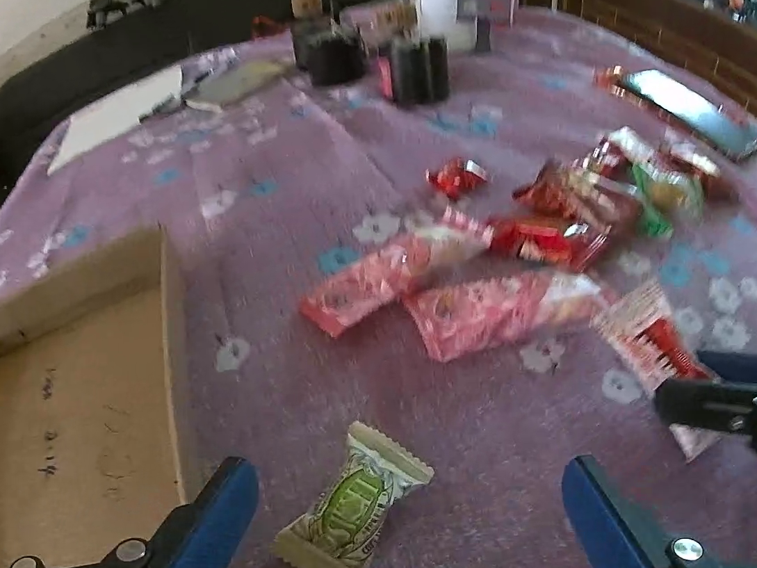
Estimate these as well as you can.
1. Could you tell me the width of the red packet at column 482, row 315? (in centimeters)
Approximately 2.9 centimeters
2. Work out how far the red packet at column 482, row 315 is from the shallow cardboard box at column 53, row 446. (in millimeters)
Approximately 220 millimeters
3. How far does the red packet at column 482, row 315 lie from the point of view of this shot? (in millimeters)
Approximately 178 millimeters
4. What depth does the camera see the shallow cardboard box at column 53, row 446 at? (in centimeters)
Approximately 15.6 centimeters
